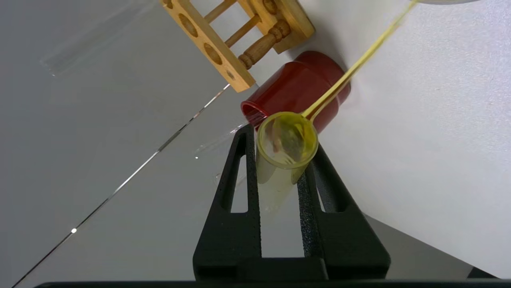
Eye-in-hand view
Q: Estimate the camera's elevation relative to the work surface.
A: about 16 cm
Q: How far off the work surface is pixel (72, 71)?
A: about 20 cm
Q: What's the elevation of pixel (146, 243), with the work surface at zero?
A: about 32 cm
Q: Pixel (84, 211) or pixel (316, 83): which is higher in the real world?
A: pixel (84, 211)
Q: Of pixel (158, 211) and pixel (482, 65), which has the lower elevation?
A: pixel (482, 65)
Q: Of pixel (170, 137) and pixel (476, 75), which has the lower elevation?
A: pixel (476, 75)
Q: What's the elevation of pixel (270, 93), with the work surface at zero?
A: about 7 cm
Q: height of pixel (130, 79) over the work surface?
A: about 15 cm
